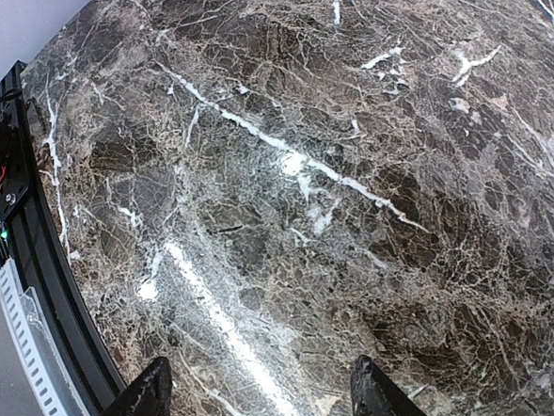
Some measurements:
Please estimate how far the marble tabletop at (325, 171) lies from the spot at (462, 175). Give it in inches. 3.7 in
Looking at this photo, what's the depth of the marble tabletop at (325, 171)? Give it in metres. 0.213 m
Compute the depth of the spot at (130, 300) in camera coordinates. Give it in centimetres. 22.3 cm
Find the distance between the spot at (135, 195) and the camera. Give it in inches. 9.7 in
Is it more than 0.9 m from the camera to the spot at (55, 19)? No
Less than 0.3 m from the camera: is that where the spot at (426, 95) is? Yes
